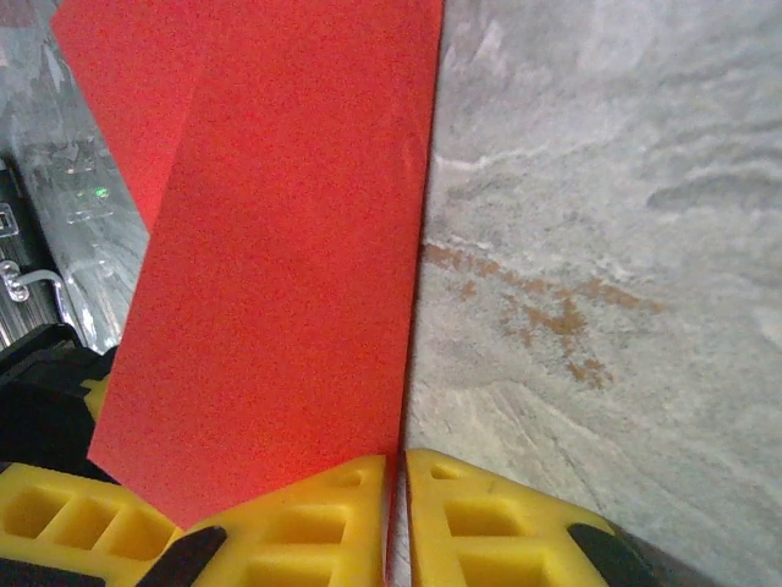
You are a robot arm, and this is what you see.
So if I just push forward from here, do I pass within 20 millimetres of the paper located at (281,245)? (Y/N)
N
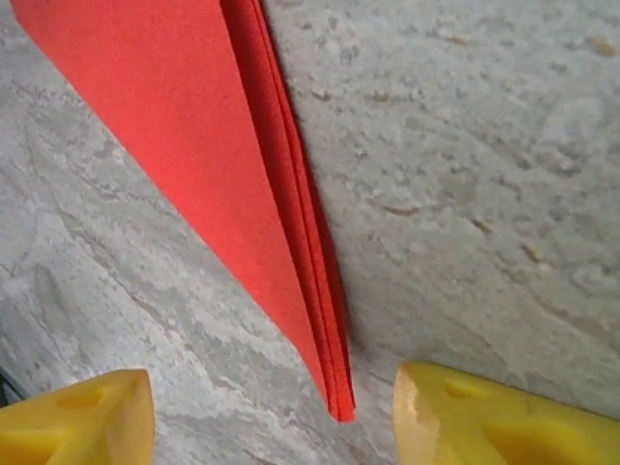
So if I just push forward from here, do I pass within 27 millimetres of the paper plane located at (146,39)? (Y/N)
N
